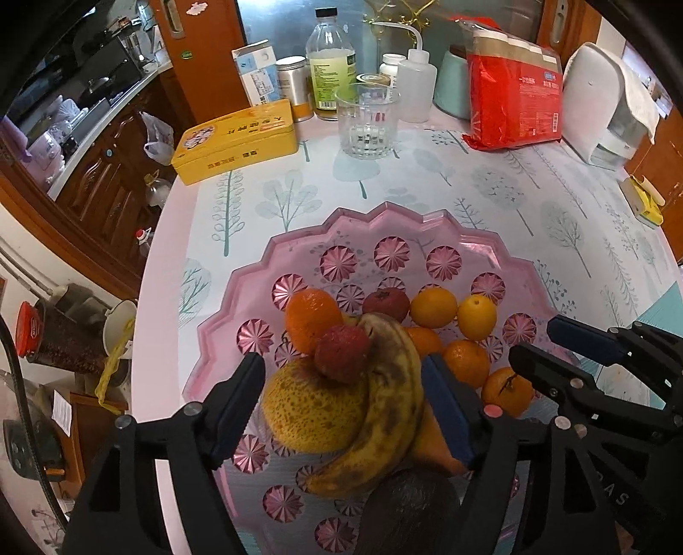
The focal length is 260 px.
the point at column 194, row 174 camera range:
31.5 cm
measured depth of the point at column 360, row 392:
14.7 cm
the point at column 306, row 250 to the point at column 194, row 174 straight line:
26.1 cm
the point at column 218, row 430 → the point at column 473, row 264 length:
20.0 cm
the point at column 347, row 429 depth (from camera):
13.7 cm
farther item, the point at column 218, row 430 vs the point at column 473, row 264:
the point at column 473, row 264
